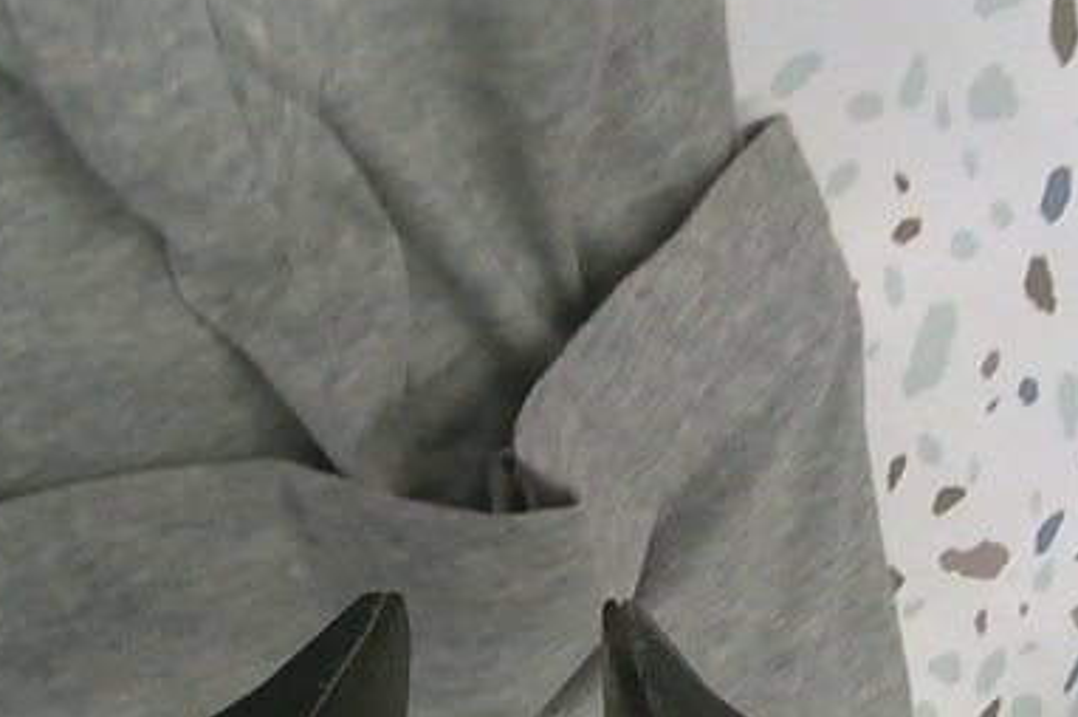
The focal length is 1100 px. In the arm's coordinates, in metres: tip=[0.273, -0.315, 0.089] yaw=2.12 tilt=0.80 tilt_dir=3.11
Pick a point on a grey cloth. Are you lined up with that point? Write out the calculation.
Grey cloth: pixel (215, 210)
Going straight down, the gripper lands at: (384, 538)
Gap right in the picture ≈ -0.023 m
Gap up in the picture ≈ 0.054 m
Picture right, in the arm's axes = (cos(yaw), sin(yaw)) = (cos(2.12), sin(2.12)) = (-0.522, 0.853)
Picture up, in the arm's axes = (-sin(yaw), cos(yaw)) = (-0.853, -0.522)
Move = gap right * picture right + gap up * picture up = -0.023 * (-0.522, 0.853) + 0.054 * (-0.853, -0.522) = (-0.034, -0.048) m
New position = tip + move = (0.273, -0.315) + (-0.034, -0.048) = (0.239, -0.363) m
Distance to move = sqrt((-0.034)^2 + (-0.048)^2) = 0.059 m
Lined up (within 0.02 m)? 0.059 >= 0.02, so no
